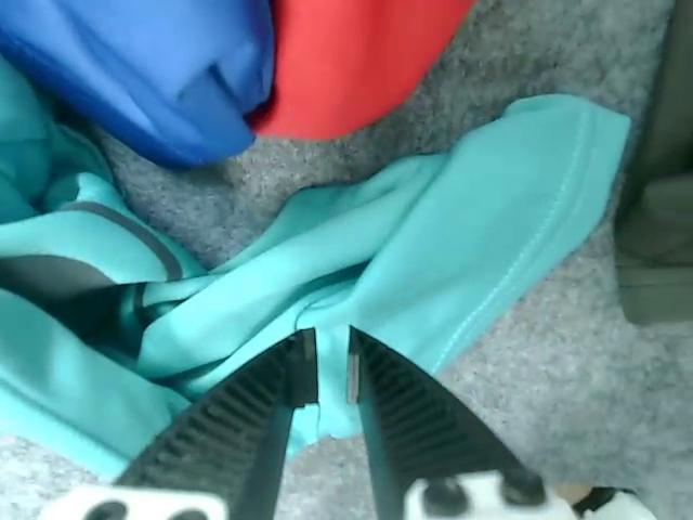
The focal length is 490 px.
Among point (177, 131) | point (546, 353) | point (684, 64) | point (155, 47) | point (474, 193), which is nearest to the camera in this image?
point (155, 47)

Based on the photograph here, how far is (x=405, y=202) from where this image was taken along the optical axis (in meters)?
0.125

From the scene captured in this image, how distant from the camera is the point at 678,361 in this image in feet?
0.595

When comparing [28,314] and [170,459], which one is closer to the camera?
[170,459]

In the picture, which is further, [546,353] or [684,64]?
[546,353]

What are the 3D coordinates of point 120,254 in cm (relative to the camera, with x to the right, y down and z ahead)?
(-5.3, -0.2, 11.6)

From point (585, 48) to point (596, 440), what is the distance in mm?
142

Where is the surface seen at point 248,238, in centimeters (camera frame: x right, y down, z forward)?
(-3.2, -0.8, 16.4)

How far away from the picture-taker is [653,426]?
191mm

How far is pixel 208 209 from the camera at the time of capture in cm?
16.0

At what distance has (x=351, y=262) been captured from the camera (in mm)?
130

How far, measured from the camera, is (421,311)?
134 mm

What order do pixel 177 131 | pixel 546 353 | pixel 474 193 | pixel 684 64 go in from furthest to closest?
pixel 546 353
pixel 684 64
pixel 474 193
pixel 177 131

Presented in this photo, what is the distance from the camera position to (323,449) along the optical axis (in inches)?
7.81

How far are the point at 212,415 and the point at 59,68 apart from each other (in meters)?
0.084

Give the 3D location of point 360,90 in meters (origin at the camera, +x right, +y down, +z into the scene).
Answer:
(0.004, -0.040, 0.115)

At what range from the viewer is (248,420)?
95 millimetres

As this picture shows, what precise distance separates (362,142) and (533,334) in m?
0.090

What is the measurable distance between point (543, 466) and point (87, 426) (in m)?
0.164

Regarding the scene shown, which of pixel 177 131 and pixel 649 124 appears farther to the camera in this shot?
pixel 649 124

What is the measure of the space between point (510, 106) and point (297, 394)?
9.3 cm

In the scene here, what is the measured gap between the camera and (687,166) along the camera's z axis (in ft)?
0.501

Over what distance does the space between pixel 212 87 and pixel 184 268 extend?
0.194 ft
